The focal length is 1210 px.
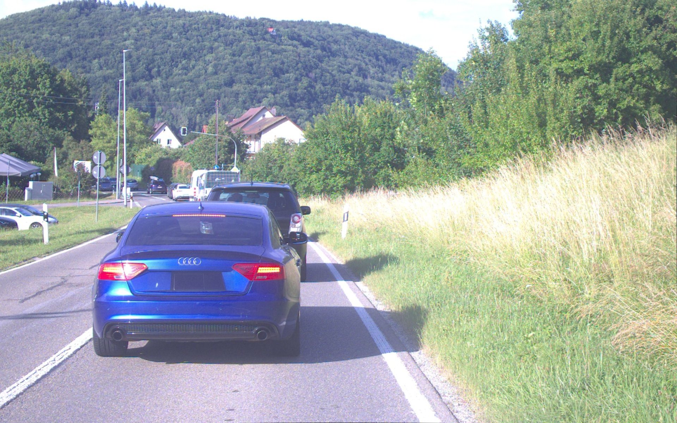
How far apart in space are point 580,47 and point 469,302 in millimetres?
28561

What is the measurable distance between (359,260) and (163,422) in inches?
637

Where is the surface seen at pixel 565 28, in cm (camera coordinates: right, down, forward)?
(788, -611, 4164)

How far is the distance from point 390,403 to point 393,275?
11.1 m

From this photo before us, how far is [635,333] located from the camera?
9364 millimetres

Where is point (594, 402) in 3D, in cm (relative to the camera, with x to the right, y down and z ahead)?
(166, 125, 778)

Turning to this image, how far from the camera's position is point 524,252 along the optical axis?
1726 cm

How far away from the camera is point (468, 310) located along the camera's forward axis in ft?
41.6

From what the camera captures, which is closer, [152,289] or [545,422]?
[545,422]

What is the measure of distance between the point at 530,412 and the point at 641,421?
3.14 ft

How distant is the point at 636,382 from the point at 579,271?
6.87m

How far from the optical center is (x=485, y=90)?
3942 cm

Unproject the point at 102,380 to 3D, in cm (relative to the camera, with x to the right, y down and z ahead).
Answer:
(-184, 136, 952)

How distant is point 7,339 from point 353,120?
201 feet

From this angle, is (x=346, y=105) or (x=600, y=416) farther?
(x=346, y=105)

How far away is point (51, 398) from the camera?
28.7ft

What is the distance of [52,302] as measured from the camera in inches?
616

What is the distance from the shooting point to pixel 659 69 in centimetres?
4105

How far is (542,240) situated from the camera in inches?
638

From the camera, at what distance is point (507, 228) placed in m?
17.7

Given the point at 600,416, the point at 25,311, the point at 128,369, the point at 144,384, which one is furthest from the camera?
the point at 25,311

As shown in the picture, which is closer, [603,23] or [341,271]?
[341,271]

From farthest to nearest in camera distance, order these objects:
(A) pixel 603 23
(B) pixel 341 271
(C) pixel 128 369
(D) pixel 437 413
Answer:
1. (A) pixel 603 23
2. (B) pixel 341 271
3. (C) pixel 128 369
4. (D) pixel 437 413
